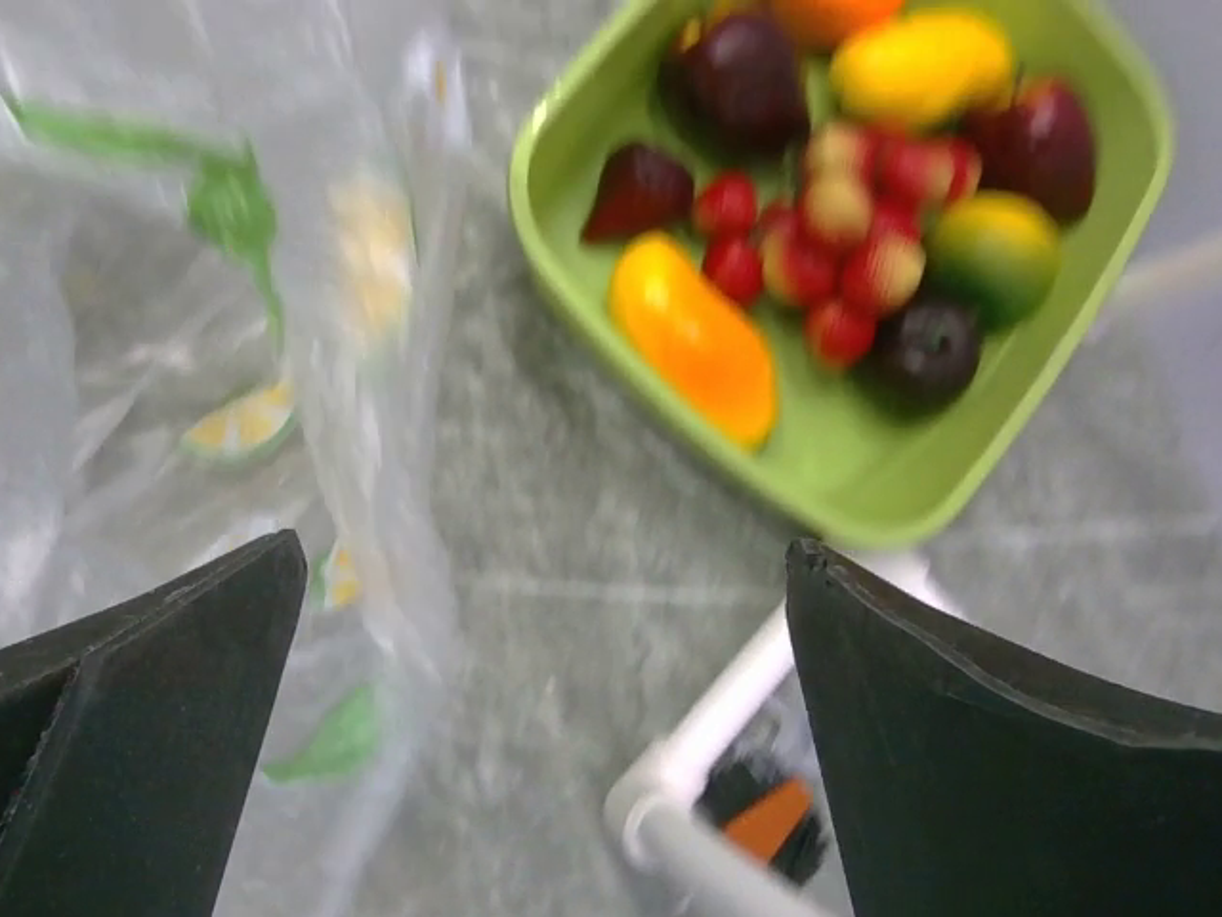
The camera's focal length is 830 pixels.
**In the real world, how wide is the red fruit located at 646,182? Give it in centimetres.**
4.8

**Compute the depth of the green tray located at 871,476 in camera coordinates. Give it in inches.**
18.0

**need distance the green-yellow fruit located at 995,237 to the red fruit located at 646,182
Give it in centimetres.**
19.3

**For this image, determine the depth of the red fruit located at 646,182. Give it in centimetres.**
41.8

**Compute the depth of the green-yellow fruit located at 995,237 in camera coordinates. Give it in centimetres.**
44.2

